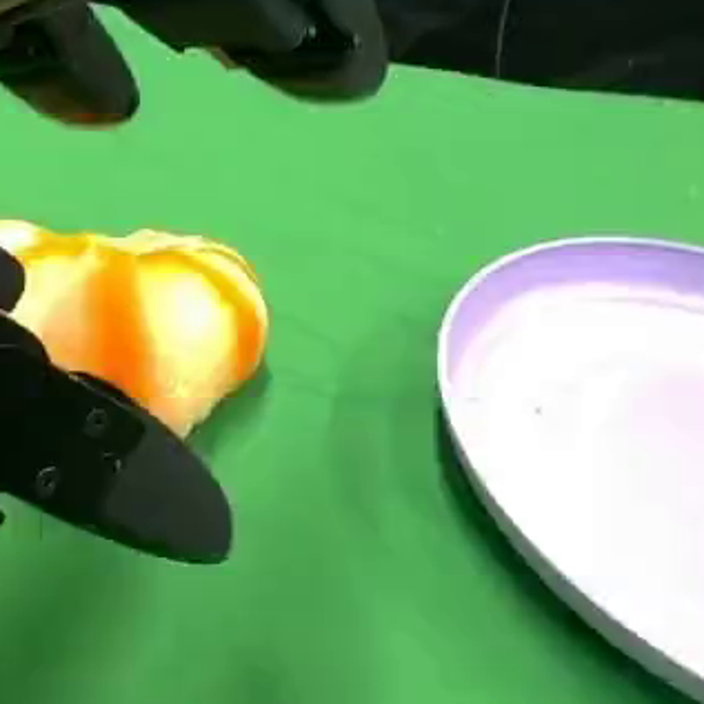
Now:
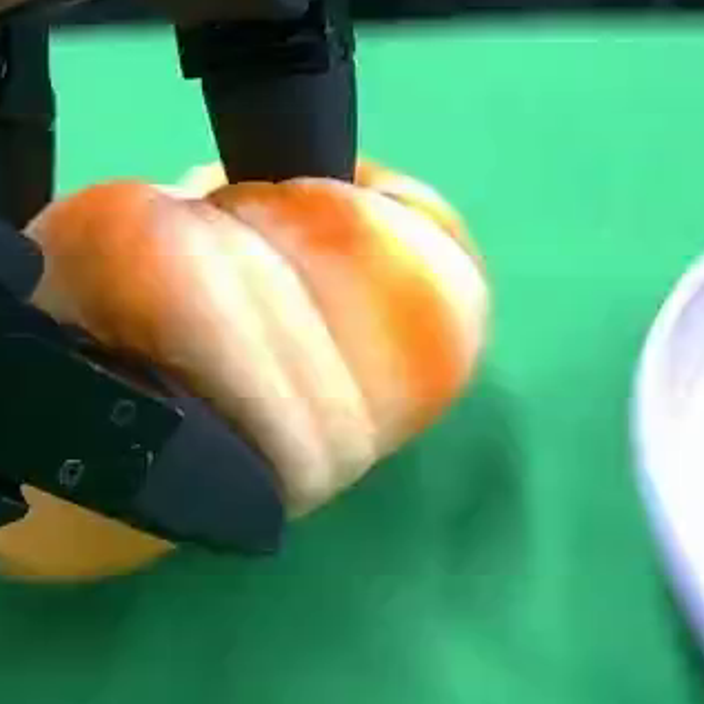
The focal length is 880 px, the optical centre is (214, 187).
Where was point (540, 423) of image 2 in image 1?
[379, 358]
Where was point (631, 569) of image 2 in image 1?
[415, 435]
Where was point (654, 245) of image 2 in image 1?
[457, 258]
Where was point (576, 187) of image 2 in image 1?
[417, 209]
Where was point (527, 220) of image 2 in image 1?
[384, 229]
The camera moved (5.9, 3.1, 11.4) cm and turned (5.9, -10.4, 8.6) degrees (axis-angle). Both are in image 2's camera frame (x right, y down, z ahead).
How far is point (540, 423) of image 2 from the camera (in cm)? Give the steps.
Match in image 1: (379, 358)
Lens distortion: small
With the camera's turn undone = (379, 358) rotated by (-5.9, 10.4, -8.6) degrees = (592, 425)
Disparity in x = 592 - 540 = 52 px
Pixels from centre = 592 - 214 = 378 px
Depth = (focal length * move right - pixels from centre * move ahead) / disparity = (880 * 5.9 - 378 * 11.4) / 52 = (5192 - 4309.2) / 52 = 882.8 / 52 = 17.0 cm
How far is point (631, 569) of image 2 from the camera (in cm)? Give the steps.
Match in image 1: (415, 435)
Lens distortion: too large to triangulate
Estimated depth: about 13.7 cm
